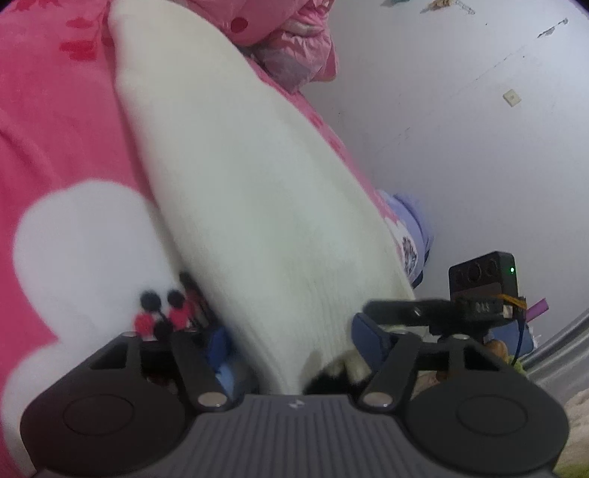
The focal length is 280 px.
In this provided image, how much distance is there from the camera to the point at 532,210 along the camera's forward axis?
1.04 meters

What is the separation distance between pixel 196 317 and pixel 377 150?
4.998 feet

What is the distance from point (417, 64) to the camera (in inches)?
50.04

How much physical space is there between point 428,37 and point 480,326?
177.0 centimetres

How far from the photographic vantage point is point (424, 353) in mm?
82

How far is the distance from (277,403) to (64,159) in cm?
18.1

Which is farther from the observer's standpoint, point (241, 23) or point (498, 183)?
point (498, 183)

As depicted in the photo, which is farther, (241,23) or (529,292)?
(529,292)

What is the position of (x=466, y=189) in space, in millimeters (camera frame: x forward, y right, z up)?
(1238, 890, 267)

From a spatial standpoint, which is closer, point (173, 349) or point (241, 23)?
point (173, 349)

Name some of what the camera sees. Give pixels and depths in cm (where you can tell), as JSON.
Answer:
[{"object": "white knit garment", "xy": [247, 191]}, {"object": "pink bedspread", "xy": [50, 120]}, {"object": "pale wall", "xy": [461, 127], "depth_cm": 120.8}]

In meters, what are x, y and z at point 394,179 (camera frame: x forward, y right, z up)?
(1.430, 0.545, 0.327)

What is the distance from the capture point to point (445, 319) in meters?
0.18

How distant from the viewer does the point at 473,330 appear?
7.07 inches

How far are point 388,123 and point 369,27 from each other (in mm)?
722

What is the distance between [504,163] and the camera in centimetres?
110.9

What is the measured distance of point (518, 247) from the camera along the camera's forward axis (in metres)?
1.10

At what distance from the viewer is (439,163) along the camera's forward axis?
1.30 meters
